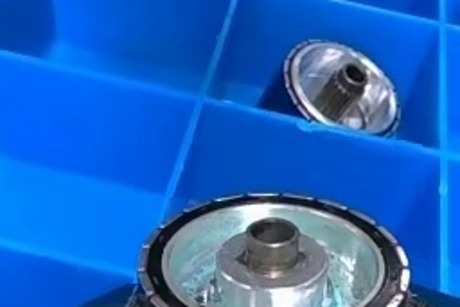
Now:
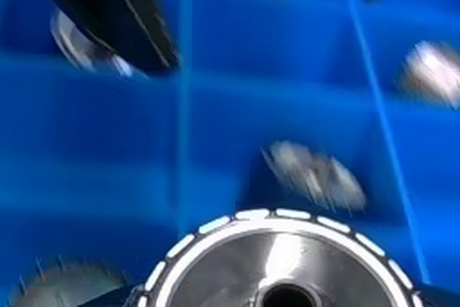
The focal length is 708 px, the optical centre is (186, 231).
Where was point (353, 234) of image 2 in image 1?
moved
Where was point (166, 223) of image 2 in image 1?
out of view
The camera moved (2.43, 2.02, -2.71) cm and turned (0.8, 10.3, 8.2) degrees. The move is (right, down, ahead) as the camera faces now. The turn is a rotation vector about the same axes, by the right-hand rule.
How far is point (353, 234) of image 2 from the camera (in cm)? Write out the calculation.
In image 1: it moved, so can't triangulate
Depth by eye ≈ 9.1 cm
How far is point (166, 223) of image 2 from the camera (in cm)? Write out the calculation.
In image 1: out of view, so can't triangulate
Depth by eye ≈ 16.2 cm
